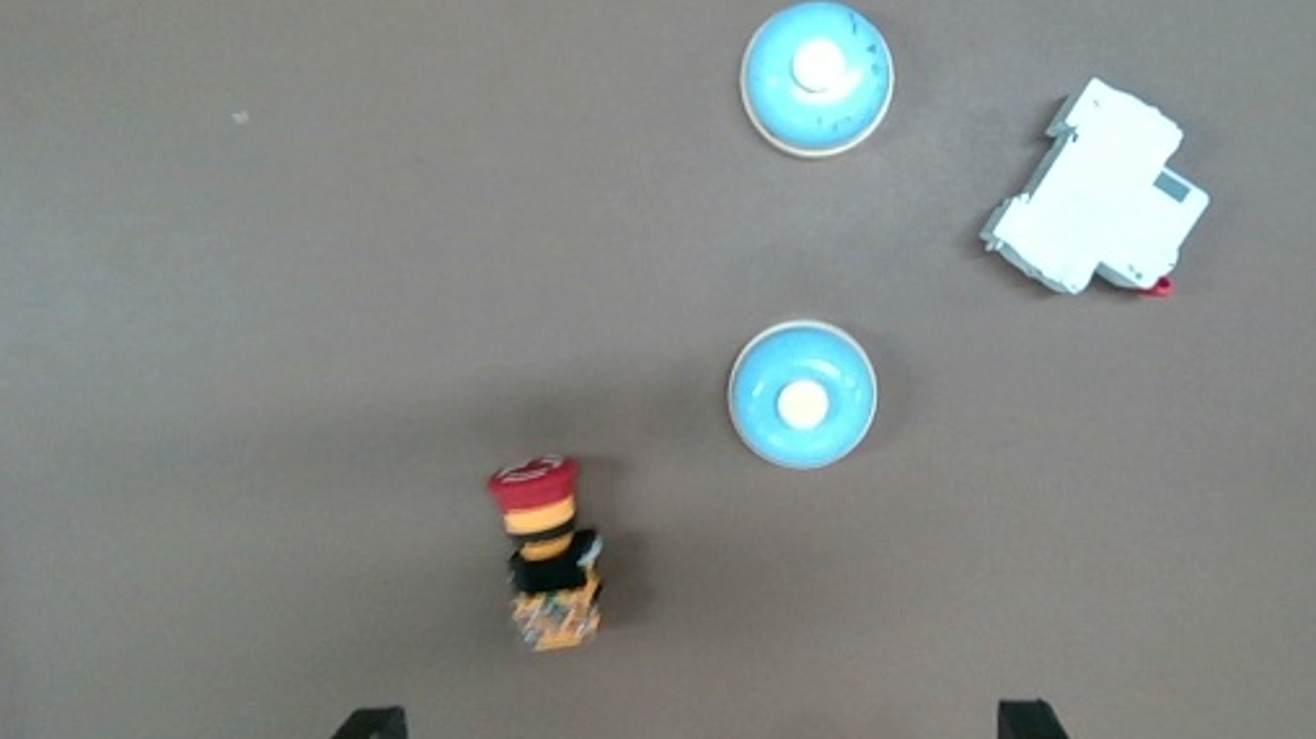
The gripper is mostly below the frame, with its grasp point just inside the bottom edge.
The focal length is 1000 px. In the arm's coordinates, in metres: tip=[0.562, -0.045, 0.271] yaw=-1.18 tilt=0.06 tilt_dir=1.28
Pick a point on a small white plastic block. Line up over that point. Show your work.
Small white plastic block: pixel (1105, 210)
Spot straight below the gripper: (768, 453)
Offset right in the image ≈ 0.135 m
Offset up in the image ≈ 0.100 m
Image right, in the arm's axes = (cos(yaw), sin(yaw)) = (cos(-1.18), sin(-1.18)) = (0.381, -0.925)
Image up, in the arm's axes = (-sin(yaw), cos(yaw)) = (0.925, 0.381)
Move = offset right * image right + offset up * image up = 0.135 * (0.381, -0.925) + 0.100 * (0.925, 0.381) = (0.144, -0.087) m
Target = tip + move = (0.562, -0.045) + (0.144, -0.087) = (0.706, -0.132) m
Distance to move = sqrt(0.144^2 + (-0.087)^2) = 0.168 m
Already lined up (within 0.02 m)? 0.168 >= 0.02, so no
